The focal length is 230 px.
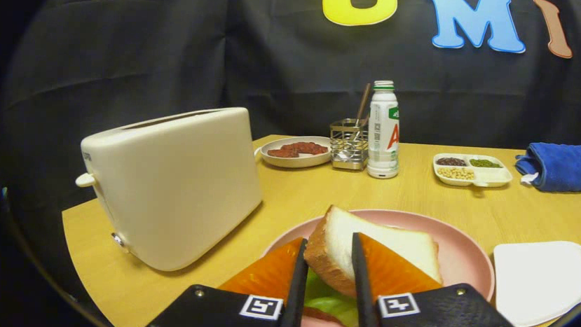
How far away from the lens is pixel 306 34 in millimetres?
726

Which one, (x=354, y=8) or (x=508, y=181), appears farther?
(x=354, y=8)

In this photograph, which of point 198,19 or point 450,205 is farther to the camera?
point 198,19

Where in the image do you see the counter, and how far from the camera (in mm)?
(298, 195), 394 mm

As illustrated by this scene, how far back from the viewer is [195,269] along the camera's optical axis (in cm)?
22.2

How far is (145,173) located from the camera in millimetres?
176

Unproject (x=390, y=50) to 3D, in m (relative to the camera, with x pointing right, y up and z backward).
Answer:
(0.312, 0.426, -0.616)

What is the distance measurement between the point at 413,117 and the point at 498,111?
308mm

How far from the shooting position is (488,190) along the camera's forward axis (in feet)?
0.930

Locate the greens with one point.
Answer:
(329,301)

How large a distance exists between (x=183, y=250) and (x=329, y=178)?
0.319 metres

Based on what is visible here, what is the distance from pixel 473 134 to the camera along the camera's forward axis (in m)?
0.567

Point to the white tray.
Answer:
[544, 280]

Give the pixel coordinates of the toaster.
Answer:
(176,185)

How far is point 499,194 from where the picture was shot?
264 millimetres

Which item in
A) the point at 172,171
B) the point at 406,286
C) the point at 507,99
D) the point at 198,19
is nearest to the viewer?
the point at 406,286

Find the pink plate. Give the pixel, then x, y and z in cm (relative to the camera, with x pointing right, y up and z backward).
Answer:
(474, 269), at (16.0, -12.0, -13.9)

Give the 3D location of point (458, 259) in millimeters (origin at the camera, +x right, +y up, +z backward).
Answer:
(158, -115, -163)

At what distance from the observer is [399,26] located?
0.570 meters

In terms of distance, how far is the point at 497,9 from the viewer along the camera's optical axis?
1.116 feet

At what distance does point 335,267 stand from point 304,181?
0.346 m

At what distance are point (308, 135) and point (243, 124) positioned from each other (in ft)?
1.869
